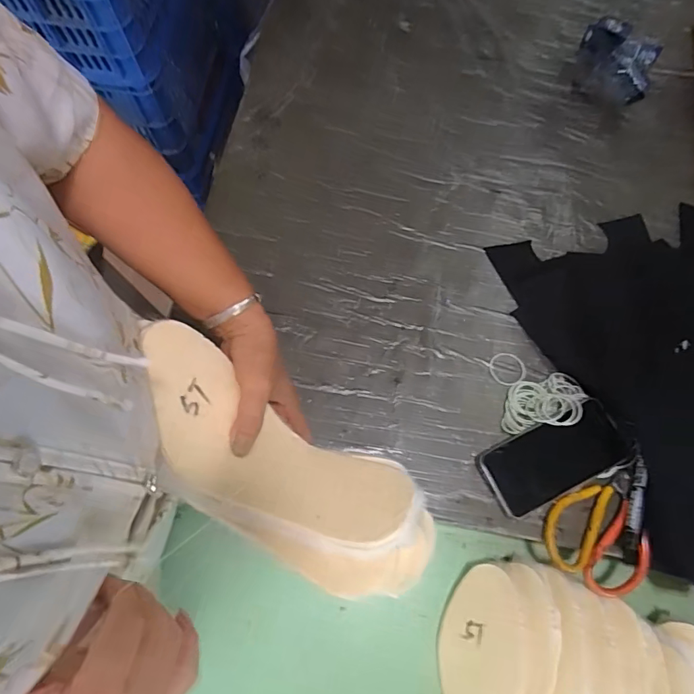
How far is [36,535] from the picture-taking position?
8.28 inches

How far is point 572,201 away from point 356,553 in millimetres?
559

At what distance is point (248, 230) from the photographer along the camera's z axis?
602mm

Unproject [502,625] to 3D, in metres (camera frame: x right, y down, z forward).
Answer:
(0.155, 0.277, 0.468)

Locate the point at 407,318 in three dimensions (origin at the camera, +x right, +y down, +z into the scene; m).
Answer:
(0.074, -0.035, 0.579)

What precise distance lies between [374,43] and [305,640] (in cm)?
84.4

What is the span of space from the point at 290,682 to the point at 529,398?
40.3 cm

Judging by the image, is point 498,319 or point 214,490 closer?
point 214,490

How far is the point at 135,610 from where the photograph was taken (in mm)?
257

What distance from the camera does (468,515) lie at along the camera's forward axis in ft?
1.649

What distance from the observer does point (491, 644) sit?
18.50 inches

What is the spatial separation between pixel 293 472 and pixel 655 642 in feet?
1.354

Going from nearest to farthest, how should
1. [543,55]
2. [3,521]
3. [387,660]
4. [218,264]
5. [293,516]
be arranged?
[3,521], [293,516], [218,264], [387,660], [543,55]

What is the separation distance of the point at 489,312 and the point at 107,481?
1.545 ft

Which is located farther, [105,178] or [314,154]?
[314,154]

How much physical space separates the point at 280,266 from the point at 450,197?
0.823ft

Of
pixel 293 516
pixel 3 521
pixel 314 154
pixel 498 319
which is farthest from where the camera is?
pixel 314 154

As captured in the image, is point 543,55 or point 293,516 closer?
point 293,516

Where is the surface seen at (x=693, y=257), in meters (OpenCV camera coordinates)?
(0.450, -0.117, 0.610)

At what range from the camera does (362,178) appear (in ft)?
2.098

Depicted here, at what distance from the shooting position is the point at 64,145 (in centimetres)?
31.0

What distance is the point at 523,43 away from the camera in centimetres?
74.1

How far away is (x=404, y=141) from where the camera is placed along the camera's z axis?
666 millimetres
